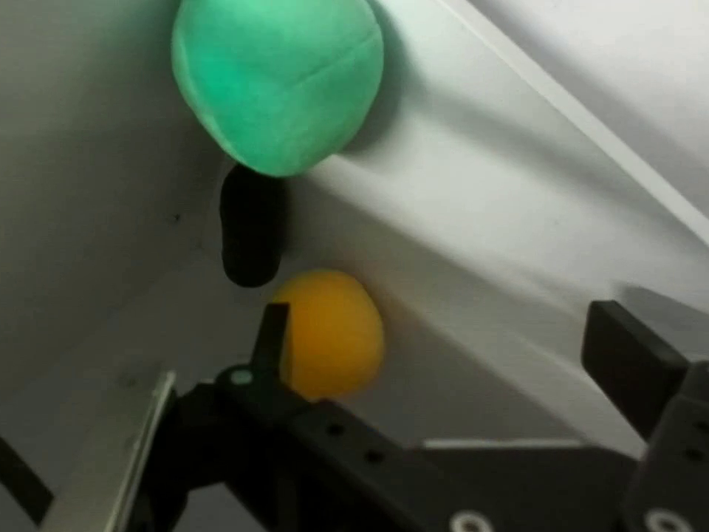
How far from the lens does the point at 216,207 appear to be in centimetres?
30.0

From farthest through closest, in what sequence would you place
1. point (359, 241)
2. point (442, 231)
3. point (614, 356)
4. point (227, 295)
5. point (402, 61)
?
point (227, 295) → point (359, 241) → point (442, 231) → point (402, 61) → point (614, 356)

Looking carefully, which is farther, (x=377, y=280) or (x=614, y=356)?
(x=377, y=280)

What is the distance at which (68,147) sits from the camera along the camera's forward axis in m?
0.170

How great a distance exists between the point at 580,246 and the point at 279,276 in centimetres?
17.4

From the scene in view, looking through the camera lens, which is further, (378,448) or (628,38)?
(628,38)

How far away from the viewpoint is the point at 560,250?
0.188m

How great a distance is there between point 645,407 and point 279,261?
205 mm

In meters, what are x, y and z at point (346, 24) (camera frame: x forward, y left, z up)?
(0.155, 0.002, 0.069)

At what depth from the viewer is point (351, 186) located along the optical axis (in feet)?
0.770

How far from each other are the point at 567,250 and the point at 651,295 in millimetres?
29

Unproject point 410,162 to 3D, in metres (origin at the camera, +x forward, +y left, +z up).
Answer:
(0.205, -0.021, 0.039)

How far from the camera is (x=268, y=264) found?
0.296 metres

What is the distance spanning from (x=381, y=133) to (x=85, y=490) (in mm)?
156

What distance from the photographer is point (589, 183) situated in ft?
0.545

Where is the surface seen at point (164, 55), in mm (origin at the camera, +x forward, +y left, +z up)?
(180, 63, 70)

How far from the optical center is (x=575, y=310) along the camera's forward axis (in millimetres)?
200

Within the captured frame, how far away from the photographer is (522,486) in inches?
3.43

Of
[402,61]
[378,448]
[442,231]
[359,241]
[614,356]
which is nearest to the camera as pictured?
[378,448]

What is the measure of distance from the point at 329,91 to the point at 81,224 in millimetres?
114

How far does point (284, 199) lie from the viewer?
0.272 m

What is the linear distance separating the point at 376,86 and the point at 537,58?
0.131m

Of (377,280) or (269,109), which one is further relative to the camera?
(377,280)
